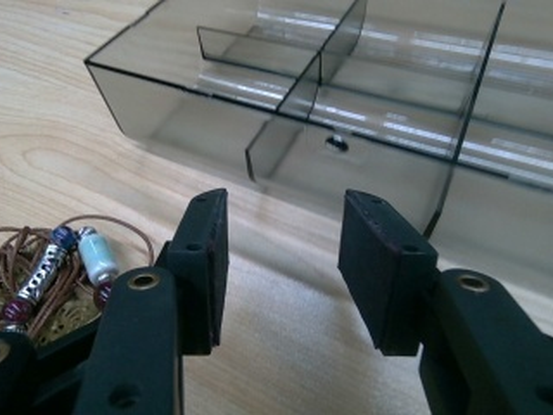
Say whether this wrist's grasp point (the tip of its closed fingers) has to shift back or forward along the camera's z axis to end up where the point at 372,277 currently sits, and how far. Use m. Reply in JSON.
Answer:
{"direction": "back", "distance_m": 0.033}

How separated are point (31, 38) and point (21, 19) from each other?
0.033 meters

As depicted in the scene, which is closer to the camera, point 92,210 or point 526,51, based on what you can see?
point 92,210

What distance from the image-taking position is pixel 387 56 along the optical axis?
0.186 m

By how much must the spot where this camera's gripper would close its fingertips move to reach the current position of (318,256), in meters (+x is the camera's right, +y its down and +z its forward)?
(0.012, 0.010, 0.014)

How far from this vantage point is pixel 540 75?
0.564ft

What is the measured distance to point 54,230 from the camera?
11.9 centimetres

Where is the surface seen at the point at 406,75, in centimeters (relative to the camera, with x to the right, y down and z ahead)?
(6.0, -6.1, 17.7)

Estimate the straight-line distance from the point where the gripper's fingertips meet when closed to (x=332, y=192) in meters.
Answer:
0.025

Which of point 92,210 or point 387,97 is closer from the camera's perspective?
point 92,210

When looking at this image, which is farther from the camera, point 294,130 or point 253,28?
point 253,28

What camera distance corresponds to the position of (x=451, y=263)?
0.397ft

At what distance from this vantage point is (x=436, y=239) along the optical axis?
0.122 metres

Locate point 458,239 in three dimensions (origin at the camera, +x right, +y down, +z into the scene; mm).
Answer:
(55, 10, 117)

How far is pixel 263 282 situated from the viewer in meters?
0.122

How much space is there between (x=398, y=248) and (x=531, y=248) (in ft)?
0.185

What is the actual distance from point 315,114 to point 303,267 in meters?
0.073

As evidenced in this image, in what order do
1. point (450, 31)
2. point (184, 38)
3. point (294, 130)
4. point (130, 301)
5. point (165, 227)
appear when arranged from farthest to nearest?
point (450, 31)
point (184, 38)
point (165, 227)
point (294, 130)
point (130, 301)

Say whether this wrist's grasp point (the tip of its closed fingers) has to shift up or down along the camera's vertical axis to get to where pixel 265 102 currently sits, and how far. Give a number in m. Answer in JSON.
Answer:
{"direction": "up", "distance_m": 0.054}

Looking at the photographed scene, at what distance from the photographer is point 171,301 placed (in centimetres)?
6.1

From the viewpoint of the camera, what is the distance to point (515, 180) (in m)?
0.084

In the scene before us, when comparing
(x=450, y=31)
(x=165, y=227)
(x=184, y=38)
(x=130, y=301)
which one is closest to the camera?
(x=130, y=301)

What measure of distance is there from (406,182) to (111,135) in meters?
0.132

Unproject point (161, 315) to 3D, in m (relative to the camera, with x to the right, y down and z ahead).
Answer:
(-0.018, 0.017, 0.058)

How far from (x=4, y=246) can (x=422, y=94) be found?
176 mm

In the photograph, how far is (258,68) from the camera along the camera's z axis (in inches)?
7.38
